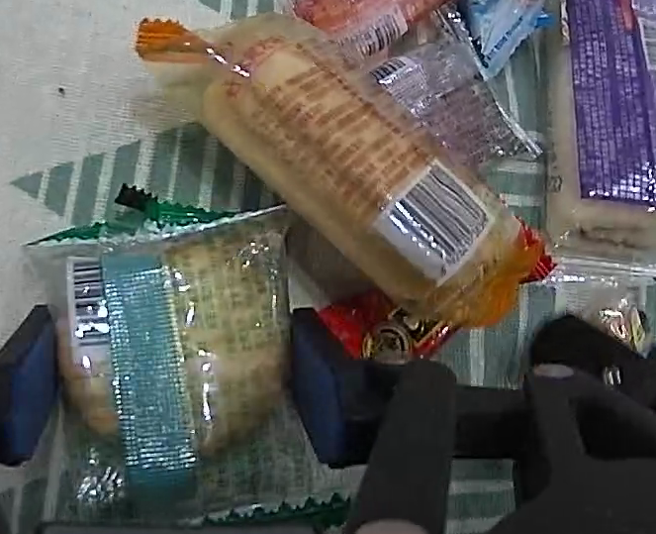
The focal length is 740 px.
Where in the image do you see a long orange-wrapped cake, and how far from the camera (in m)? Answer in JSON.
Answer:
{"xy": [365, 169], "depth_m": 0.153}

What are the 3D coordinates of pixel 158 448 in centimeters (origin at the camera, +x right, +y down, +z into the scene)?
(-3.0, 3.4, 13.1)

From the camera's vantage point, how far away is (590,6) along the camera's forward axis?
222 millimetres

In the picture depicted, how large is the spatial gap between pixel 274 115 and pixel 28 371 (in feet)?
0.248

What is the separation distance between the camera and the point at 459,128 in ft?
0.640

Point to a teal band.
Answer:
(156, 349)

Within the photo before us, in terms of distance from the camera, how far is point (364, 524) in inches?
2.73

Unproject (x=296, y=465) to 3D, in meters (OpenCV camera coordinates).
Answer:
(-0.005, 0.040, 0.146)

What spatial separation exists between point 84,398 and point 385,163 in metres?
0.077

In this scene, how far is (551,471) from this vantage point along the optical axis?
78 mm

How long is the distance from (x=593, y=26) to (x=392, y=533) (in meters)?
0.198

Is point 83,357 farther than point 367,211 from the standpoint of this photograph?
No

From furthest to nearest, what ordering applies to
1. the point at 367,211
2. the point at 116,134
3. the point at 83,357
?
the point at 116,134 → the point at 367,211 → the point at 83,357

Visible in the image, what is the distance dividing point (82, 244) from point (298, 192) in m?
0.047

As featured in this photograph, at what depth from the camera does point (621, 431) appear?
0.296 feet

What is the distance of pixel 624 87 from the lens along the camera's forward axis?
8.26 inches

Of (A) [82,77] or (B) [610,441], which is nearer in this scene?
(B) [610,441]

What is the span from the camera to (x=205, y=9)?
19.7cm

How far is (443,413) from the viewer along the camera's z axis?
0.304 feet
